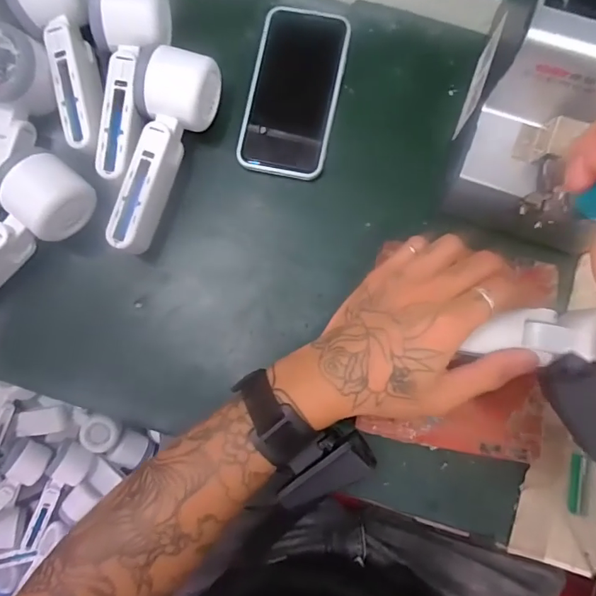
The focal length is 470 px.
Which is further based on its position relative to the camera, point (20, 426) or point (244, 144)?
point (20, 426)

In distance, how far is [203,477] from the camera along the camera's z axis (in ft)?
0.990

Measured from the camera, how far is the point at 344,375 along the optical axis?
0.993ft

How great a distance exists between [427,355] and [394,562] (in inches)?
11.90

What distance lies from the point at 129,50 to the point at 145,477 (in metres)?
0.323

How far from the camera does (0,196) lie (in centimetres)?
35.6

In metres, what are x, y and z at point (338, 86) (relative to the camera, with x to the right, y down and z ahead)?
(0.034, -0.179, 0.401)

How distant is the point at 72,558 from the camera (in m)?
0.295

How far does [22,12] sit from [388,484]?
0.471 metres

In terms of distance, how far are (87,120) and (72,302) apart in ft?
0.475

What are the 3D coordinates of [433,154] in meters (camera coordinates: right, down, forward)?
(0.116, -0.123, 0.405)

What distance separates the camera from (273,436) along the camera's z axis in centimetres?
30.2

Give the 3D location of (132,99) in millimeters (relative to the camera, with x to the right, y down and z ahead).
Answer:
(-129, -155, 370)

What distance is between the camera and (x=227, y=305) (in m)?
0.390

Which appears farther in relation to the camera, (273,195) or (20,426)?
(20,426)

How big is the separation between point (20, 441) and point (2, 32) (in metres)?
0.553

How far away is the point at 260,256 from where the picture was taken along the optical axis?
15.32 inches

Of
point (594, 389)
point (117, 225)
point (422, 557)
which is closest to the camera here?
point (594, 389)

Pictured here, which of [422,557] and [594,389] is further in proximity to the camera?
[422,557]

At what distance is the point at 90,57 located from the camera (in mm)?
395

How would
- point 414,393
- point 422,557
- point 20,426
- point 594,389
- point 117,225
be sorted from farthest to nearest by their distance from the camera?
point 20,426
point 422,557
point 117,225
point 414,393
point 594,389

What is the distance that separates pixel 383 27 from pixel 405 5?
26 mm

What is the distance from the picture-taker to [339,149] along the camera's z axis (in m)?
0.402
